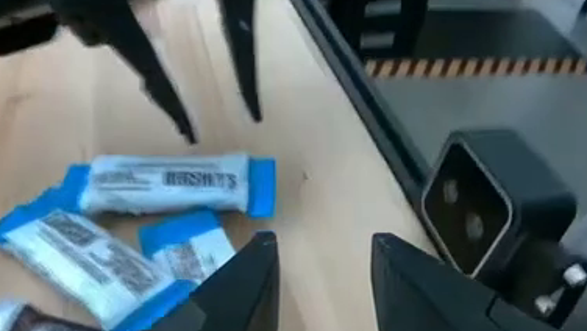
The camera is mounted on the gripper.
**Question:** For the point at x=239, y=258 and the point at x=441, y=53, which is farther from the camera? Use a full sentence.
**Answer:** Looking at the point at x=239, y=258 and the point at x=441, y=53, the one further back is the point at x=441, y=53.

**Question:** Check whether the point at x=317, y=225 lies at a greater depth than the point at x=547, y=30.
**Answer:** No

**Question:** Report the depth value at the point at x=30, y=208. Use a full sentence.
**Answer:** The point at x=30, y=208 is at a depth of 20.7 cm.

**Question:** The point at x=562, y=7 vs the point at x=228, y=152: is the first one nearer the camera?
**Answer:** No

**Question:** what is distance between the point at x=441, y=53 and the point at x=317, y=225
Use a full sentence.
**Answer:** In the real scene, the point at x=441, y=53 and the point at x=317, y=225 are separated by 175.3 cm, point to point.

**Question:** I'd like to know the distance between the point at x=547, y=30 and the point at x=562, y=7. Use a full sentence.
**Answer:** The direct distance between the point at x=547, y=30 and the point at x=562, y=7 works out to 25.8 cm.

